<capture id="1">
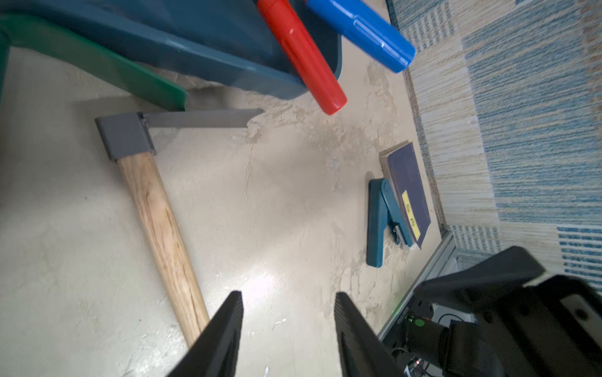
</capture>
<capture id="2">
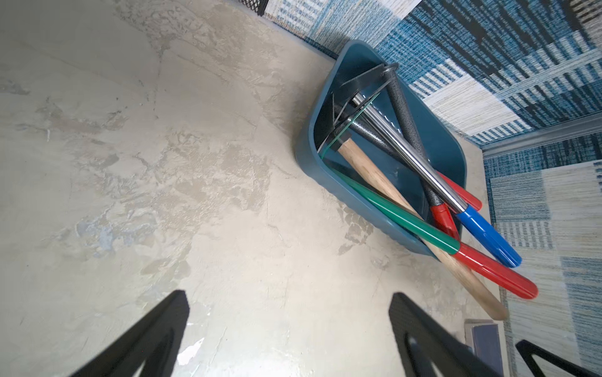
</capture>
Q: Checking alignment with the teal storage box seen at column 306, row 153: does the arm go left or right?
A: right
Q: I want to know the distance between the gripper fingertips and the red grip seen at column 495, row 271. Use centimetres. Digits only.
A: 35
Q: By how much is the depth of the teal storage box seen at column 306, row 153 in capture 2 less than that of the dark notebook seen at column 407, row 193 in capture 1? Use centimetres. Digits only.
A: 15
